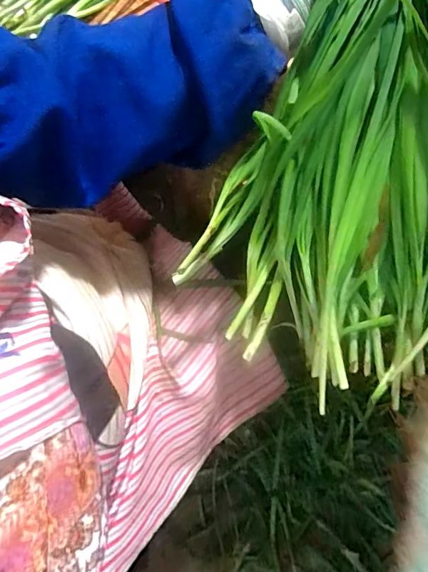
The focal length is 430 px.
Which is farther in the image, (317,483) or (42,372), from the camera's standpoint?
(317,483)

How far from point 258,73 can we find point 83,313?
0.221 m

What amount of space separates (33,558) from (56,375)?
82 millimetres

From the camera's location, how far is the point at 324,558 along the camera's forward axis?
2.846 ft

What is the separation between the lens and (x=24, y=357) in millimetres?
251

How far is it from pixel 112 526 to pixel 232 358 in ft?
0.552

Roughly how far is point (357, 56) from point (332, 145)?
0.189ft

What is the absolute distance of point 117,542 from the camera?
40.6 centimetres

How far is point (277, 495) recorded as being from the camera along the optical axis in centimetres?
86.6

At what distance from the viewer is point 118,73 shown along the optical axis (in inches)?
10.16

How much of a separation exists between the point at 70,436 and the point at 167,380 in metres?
0.164

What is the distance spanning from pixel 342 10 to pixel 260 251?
6.97 inches

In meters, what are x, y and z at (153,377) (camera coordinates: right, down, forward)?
(-0.055, 0.072, 0.423)

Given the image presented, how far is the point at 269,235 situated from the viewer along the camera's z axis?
32.6 centimetres

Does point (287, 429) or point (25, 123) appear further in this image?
point (287, 429)

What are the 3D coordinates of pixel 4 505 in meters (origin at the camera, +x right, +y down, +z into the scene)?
(-0.094, 0.092, 0.227)

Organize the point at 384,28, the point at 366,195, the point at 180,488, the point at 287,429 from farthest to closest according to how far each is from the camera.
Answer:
the point at 287,429 → the point at 180,488 → the point at 366,195 → the point at 384,28

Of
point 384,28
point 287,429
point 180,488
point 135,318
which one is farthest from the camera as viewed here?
point 287,429

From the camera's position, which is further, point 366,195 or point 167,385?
point 167,385

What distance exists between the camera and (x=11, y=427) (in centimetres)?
23.4

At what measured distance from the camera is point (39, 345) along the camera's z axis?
260mm

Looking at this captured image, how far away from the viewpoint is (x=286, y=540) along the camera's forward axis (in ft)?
2.858

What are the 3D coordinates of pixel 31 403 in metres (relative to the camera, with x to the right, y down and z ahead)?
(-0.094, 0.054, 0.247)
